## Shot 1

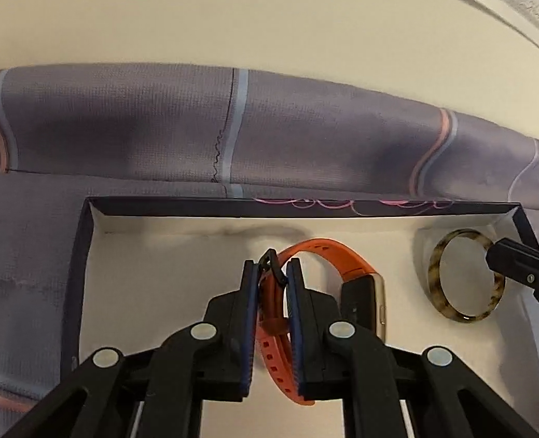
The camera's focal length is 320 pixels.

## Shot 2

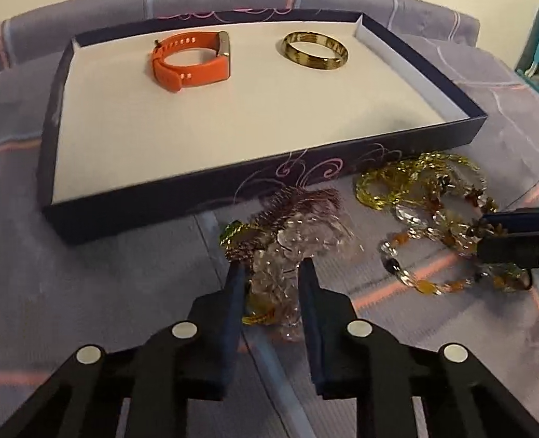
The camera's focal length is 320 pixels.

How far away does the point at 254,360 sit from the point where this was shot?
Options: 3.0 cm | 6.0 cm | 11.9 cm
11.9 cm

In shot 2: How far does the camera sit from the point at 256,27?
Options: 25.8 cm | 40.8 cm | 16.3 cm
25.8 cm

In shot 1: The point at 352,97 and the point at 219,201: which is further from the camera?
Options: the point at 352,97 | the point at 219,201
the point at 352,97

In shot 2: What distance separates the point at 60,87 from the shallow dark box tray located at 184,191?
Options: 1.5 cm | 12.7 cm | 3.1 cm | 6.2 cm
12.7 cm

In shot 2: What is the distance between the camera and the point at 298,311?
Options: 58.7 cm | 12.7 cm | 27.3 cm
12.7 cm

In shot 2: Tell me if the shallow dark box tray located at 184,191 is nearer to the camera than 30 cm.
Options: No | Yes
Yes

